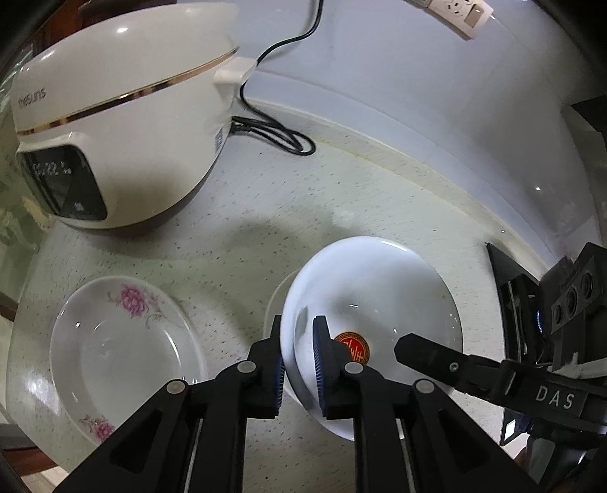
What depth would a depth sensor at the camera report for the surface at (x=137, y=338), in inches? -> About 6.0 in.
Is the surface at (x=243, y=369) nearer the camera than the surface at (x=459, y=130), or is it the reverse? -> The surface at (x=243, y=369).
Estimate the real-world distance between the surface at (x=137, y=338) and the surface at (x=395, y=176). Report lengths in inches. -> About 17.8 in.
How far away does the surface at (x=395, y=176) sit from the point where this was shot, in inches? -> About 15.6 in.
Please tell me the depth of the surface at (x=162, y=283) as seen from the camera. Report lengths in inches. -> About 7.7 in.
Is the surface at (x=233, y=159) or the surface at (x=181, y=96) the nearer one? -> The surface at (x=181, y=96).
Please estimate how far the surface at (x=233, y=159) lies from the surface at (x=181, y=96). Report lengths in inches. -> About 7.0 in.
